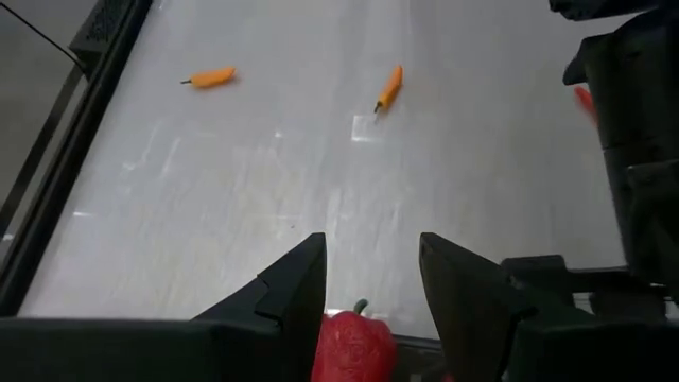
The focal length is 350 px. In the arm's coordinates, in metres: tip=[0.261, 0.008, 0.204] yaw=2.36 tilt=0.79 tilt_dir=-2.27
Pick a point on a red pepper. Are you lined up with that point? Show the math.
Red pepper: pixel (350, 348)
Going straight down, the gripper lands at: (374, 318)
Gap right in the image ~ -0.014 m
Gap up in the image ~ -0.026 m
Image right, in the arm's axes = (cos(yaw), sin(yaw)) = (cos(2.36), sin(2.36)) = (-0.710, 0.704)
Image up, in the arm's axes = (-sin(yaw), cos(yaw)) = (-0.704, -0.710)
Move = gap right * image right + gap up * image up = -0.014 * (-0.710, 0.704) + (-0.026) * (-0.704, -0.710) = (0.028, 0.009) m
Goal = tip + move = (0.261, 0.008) + (0.028, 0.009) = (0.289, 0.017) m
Distance to move = sqrt(0.028**2 + 0.009**2) = 0.029 m
Lined up (within 0.02 m)? 0.029 >= 0.02, so no
